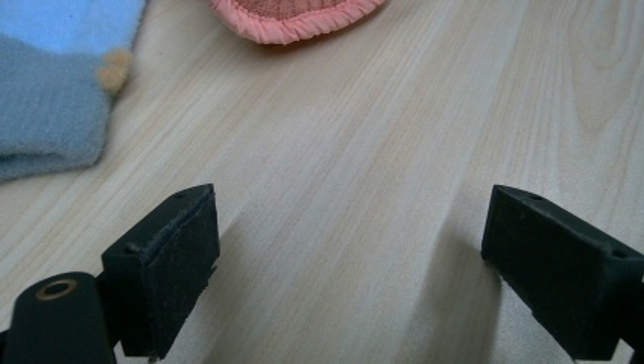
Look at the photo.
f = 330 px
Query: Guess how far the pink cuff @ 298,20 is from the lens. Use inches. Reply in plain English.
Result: The camera sees the pink cuff @ 298,20 at a depth of 5.1 in.
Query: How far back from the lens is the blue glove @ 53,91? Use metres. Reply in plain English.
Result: The blue glove @ 53,91 appears at a camera distance of 0.115 m.
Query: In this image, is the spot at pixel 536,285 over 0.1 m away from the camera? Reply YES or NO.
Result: NO
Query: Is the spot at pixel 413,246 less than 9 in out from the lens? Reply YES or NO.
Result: YES
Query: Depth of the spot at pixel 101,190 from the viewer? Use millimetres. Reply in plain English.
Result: The spot at pixel 101,190 appears at a camera distance of 112 mm.
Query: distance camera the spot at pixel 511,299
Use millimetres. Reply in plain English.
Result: Along the camera's viewing axis, the spot at pixel 511,299 is 97 mm out.
